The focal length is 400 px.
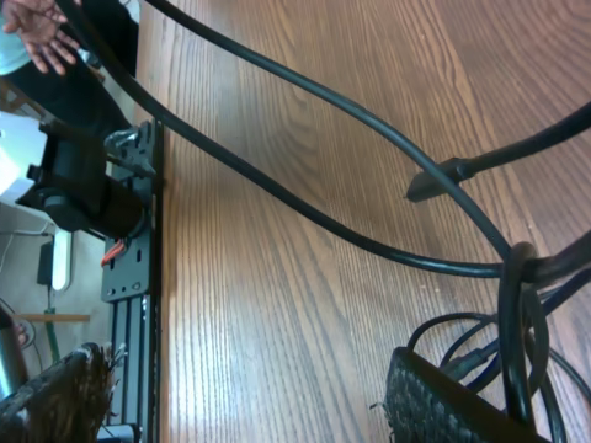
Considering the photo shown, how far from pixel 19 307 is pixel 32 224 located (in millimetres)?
440

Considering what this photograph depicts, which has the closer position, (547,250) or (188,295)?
(547,250)

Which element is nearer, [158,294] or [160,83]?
[158,294]

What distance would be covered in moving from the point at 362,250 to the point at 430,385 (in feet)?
1.007

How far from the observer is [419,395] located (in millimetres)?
80

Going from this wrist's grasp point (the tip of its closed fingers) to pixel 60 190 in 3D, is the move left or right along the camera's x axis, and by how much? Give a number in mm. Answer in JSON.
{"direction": "left", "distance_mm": 201}

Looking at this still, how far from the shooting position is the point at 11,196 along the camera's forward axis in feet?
1.059

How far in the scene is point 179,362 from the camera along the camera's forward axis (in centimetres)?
40.5

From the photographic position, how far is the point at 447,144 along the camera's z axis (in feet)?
1.281

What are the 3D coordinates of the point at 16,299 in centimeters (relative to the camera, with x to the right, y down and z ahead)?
(-136.1, 38.3, 181.1)

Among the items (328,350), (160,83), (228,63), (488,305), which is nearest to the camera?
(488,305)

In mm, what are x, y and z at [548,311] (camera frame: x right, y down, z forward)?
(184, 66, 311)

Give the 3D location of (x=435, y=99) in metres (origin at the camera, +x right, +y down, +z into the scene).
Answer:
(0.138, -0.122, 0.413)

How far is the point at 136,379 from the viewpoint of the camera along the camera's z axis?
0.393 metres

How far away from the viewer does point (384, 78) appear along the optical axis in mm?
446

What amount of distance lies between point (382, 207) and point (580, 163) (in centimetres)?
15.8

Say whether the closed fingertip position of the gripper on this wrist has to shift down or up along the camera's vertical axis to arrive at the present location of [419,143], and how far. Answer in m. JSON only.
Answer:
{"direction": "up", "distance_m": 0.110}

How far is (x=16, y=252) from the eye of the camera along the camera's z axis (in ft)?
6.361

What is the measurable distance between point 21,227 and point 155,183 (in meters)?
1.989

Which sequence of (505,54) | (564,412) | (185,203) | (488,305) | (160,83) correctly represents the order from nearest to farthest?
(564,412) < (488,305) < (505,54) < (185,203) < (160,83)

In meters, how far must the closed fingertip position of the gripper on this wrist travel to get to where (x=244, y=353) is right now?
0.307

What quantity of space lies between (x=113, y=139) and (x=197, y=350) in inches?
12.58

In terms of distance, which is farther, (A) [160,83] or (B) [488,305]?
(A) [160,83]

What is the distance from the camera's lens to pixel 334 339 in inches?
14.18

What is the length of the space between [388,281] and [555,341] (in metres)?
0.124

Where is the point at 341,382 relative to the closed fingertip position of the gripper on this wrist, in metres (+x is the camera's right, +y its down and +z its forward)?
(0.048, 0.102, 0.250)

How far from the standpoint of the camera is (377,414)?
1.072ft
